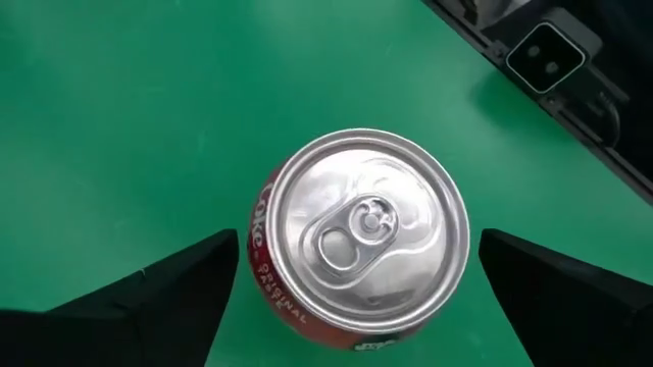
- Say the depth of point 149,106. (Unit: cm) Just the number.
= 21.7
- Please determine how far apart point 416,55 and point 274,68 are. (Unit: cm) Just the number.
= 11.9
- Kindly provide the distance between point 542,335 and point 252,304. (Unit: cm) Just the number.
= 14.9
- For point 274,68 and point 542,335, whose distance to the camera is larger?
= point 274,68
- How far is point 88,17 located from point 595,178? (Unit: cm) Just the number.
= 41.1
- Looking at this photo, what's the depth of point 416,55? (Unit: cm) Just the number.
= 27.5
- Farther one, point 252,304 or point 88,17?
= point 88,17
